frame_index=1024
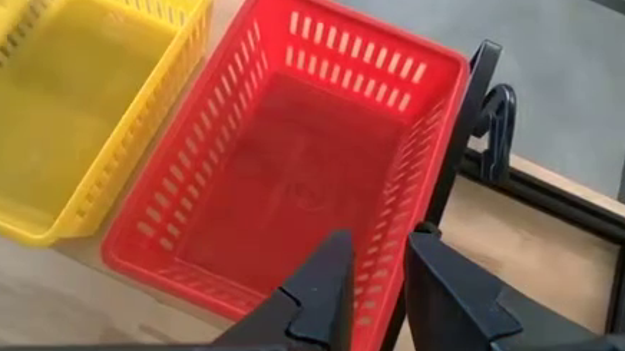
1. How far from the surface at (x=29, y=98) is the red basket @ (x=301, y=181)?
~157 millimetres
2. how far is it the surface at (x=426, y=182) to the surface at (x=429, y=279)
~123 millimetres
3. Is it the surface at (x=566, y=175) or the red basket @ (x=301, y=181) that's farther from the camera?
The surface at (x=566, y=175)
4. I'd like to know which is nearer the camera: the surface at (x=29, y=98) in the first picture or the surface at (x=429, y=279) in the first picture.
The surface at (x=429, y=279) in the first picture
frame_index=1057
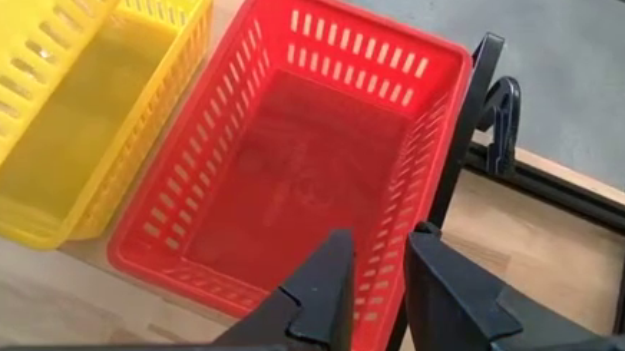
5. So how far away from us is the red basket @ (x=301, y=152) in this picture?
~259 millimetres
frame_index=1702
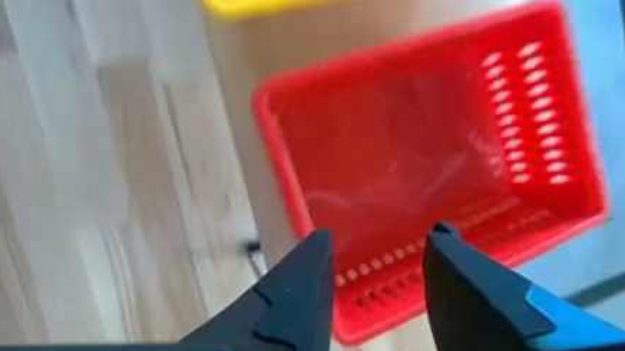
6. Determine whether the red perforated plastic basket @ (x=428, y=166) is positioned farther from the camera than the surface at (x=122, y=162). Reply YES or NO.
NO
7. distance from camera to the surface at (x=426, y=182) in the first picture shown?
~202 millimetres
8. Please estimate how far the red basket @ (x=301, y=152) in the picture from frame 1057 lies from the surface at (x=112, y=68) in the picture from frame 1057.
~120 millimetres
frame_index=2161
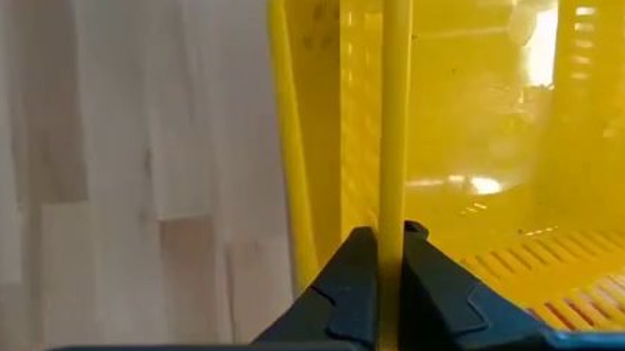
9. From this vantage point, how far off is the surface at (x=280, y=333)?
~61 millimetres
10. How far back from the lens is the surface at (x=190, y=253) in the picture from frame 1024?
~236 millimetres
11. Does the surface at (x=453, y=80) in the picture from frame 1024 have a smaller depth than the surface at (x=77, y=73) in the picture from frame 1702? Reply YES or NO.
YES
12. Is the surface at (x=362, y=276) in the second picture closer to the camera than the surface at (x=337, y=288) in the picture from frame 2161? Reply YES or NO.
NO
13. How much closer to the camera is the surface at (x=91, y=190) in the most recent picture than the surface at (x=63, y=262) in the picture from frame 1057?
50 millimetres
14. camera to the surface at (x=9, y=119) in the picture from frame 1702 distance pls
~337 millimetres
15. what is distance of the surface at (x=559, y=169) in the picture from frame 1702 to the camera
~237 millimetres
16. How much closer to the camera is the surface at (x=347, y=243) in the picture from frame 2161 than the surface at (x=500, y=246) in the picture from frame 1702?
127 millimetres
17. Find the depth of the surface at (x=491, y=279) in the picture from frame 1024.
~76 millimetres
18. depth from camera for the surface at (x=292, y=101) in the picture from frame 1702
~223 millimetres
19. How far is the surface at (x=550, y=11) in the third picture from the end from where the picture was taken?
~1554 millimetres
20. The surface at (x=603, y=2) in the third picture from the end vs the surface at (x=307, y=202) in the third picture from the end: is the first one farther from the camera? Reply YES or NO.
YES
